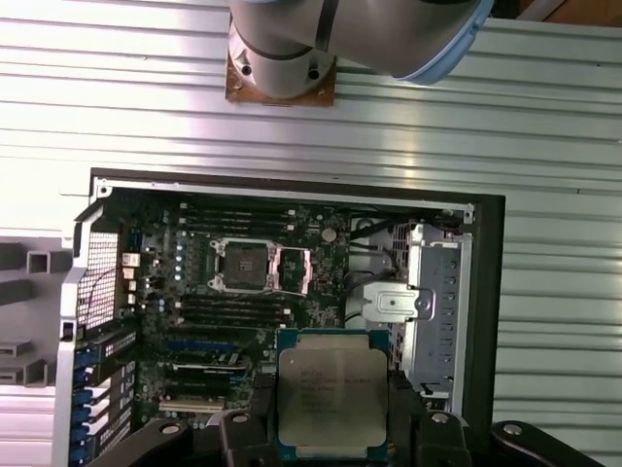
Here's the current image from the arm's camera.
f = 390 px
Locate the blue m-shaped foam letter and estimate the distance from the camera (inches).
No blue m-shaped foam letter in view
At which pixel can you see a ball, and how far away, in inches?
Ball not found
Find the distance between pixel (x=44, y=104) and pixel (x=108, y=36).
5.4 in
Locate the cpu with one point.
(x=332, y=392)
